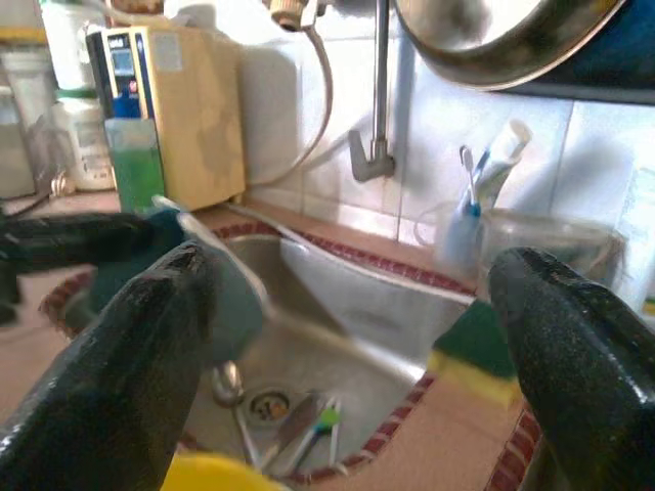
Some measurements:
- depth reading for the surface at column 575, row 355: 0.067 meters.
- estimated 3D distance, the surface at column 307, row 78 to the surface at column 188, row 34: 0.184 meters.
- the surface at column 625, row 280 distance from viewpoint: 0.368 meters.
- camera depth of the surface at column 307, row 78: 0.645 meters.
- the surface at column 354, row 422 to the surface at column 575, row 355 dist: 0.483 meters.
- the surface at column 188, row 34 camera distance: 0.602 meters.
